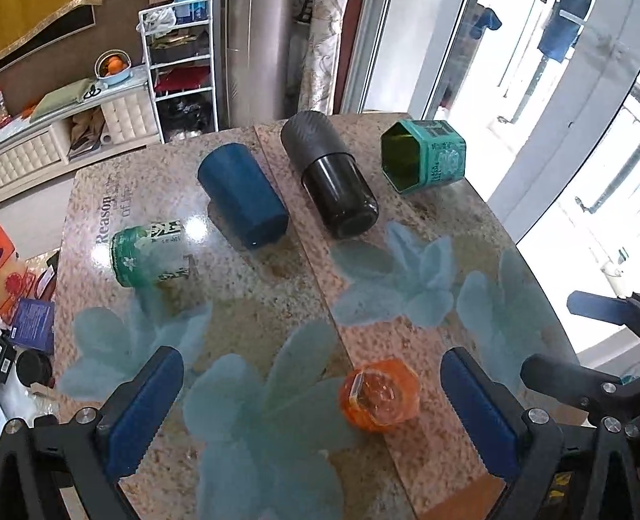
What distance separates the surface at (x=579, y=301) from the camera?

Approximately 16.9 centimetres.

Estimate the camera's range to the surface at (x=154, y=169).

Approximately 41.2 centimetres.

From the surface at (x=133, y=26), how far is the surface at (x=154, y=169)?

Approximately 150.3 centimetres.

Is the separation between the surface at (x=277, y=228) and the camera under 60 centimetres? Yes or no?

Yes.

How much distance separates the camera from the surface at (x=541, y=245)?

Approximately 162.2 centimetres.

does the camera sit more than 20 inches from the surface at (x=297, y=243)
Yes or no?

No.

